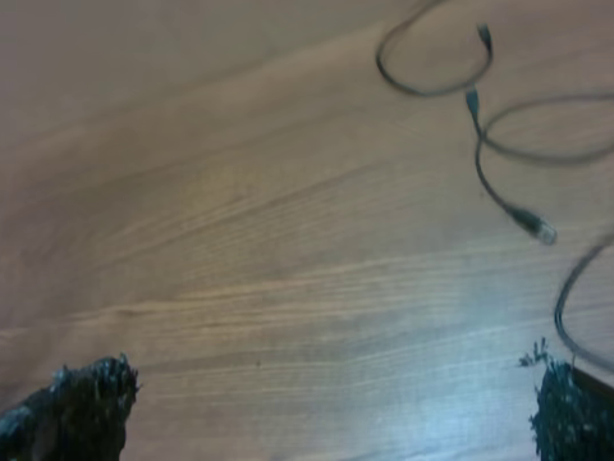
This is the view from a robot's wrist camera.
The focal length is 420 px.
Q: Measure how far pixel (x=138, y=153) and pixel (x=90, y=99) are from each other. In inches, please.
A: 6.8 inches
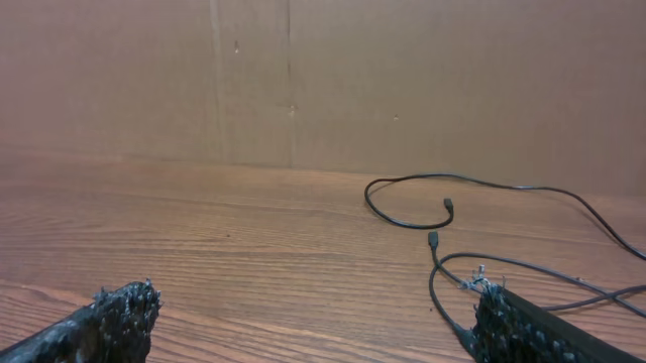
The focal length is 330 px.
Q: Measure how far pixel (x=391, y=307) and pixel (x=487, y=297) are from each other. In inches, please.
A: 10.2 inches
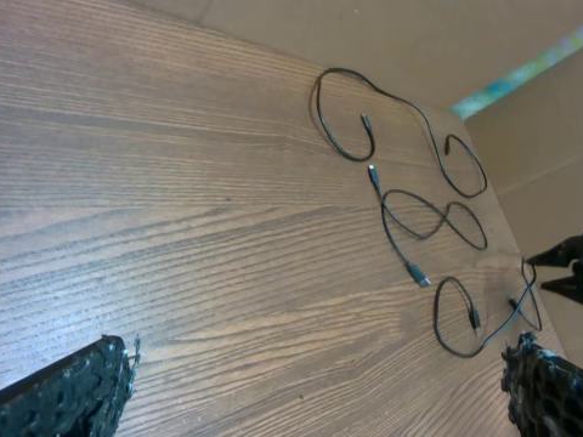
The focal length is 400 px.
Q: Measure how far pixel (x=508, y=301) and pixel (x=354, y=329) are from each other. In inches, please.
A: 17.9 inches
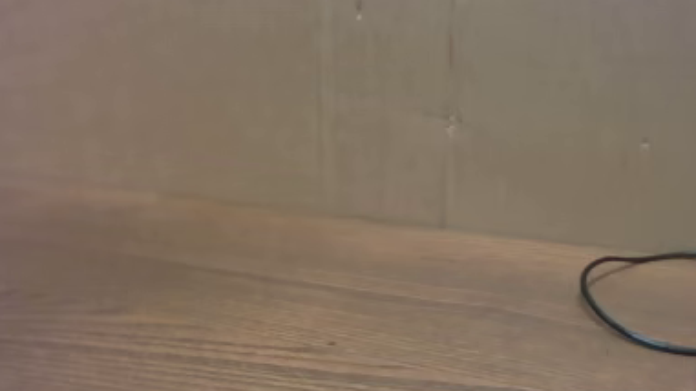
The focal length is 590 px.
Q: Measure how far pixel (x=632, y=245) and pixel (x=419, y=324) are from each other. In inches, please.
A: 10.2 inches
